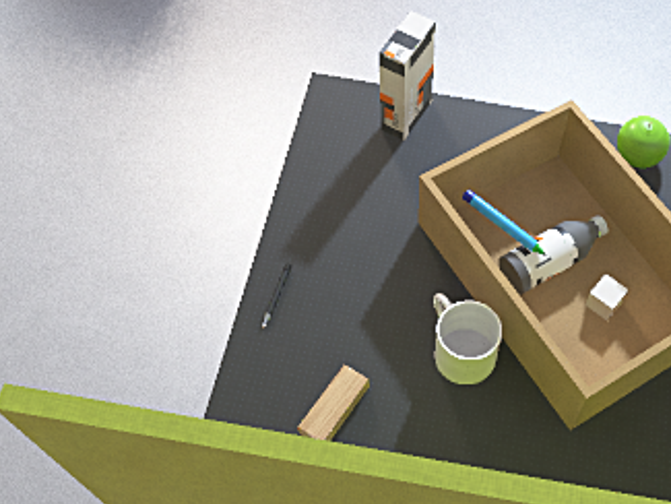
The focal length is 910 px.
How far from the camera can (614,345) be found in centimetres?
121.5

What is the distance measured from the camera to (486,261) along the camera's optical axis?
116.2 cm

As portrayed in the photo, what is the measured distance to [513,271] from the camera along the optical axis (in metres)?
1.231

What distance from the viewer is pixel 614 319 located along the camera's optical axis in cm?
123.6

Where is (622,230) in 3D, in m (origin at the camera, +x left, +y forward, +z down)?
(-0.424, 1.301, -0.033)

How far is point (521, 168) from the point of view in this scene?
135.0 centimetres

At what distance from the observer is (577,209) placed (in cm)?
133.0

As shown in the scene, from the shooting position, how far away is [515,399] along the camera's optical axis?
1190mm

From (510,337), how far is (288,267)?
33.1 centimetres

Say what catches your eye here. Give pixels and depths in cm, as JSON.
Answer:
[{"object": "block", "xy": [335, 405], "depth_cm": 117.6}]

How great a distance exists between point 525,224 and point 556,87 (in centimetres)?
109.7

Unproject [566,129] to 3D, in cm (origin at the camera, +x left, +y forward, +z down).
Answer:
(-34.2, 131.8, -18.3)

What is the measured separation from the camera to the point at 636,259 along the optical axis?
4.203 feet
